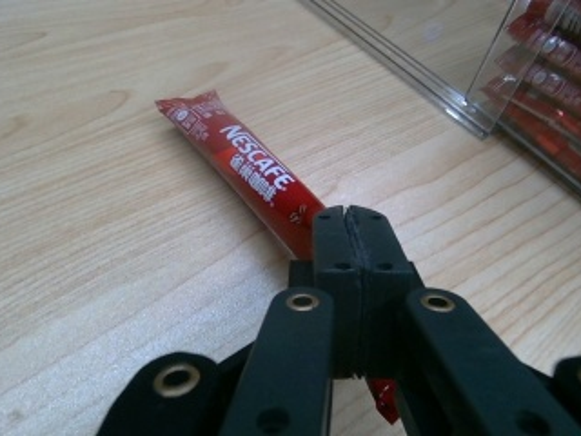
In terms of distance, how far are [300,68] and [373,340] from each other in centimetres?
16.0

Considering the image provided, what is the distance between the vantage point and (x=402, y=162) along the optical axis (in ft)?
0.551

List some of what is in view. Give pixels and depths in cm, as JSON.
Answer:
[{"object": "red stick", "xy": [240, 173], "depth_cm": 12.4}]

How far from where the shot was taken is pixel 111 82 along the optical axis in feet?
0.598

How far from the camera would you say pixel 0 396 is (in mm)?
104

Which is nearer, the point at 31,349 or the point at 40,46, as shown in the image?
the point at 31,349

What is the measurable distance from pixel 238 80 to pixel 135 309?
0.120m

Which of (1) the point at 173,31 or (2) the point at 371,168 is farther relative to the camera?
(1) the point at 173,31

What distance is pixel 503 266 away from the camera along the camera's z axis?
140 millimetres

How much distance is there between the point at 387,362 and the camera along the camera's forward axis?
3.14 inches

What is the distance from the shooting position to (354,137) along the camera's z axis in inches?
6.88

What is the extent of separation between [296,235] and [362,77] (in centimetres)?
12.8

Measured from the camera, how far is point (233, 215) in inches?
5.68

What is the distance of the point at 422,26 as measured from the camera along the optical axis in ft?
0.771

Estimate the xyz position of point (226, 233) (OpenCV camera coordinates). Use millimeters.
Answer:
(-22, 5, 139)

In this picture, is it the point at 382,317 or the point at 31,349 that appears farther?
the point at 31,349

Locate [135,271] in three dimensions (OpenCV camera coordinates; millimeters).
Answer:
(-49, 17, 128)

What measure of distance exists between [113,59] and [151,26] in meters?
0.034
